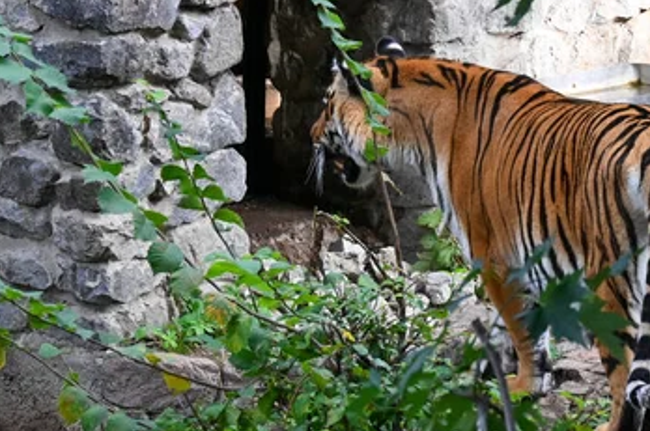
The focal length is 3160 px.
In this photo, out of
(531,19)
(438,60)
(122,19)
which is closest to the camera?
(122,19)

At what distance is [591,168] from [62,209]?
168 cm

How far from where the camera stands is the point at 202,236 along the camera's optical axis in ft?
33.6

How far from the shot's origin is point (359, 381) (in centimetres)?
749

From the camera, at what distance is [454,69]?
37.2ft

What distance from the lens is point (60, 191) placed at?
9640mm

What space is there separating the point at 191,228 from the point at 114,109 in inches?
30.7

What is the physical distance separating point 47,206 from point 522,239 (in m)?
1.78

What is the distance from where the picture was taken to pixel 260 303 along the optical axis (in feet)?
25.2

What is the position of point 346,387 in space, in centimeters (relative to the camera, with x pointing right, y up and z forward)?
(5, -39, 716)

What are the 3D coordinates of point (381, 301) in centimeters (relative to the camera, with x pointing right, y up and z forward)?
(21, -32, 1170)

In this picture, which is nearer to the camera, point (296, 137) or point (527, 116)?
point (527, 116)

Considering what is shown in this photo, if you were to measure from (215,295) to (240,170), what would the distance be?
308 cm

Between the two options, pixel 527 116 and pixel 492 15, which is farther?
pixel 492 15

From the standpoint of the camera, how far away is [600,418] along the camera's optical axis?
10458mm

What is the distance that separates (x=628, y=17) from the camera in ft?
49.8

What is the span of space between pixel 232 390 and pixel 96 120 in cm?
216

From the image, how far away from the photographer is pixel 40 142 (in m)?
9.67

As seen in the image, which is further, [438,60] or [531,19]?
[531,19]

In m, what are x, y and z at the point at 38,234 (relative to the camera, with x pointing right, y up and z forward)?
(-0.88, -0.06, 9.74)

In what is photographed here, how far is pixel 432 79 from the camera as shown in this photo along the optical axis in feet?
37.0

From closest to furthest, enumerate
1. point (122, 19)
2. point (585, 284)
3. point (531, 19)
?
point (585, 284), point (122, 19), point (531, 19)

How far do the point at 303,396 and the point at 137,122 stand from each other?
2.74m
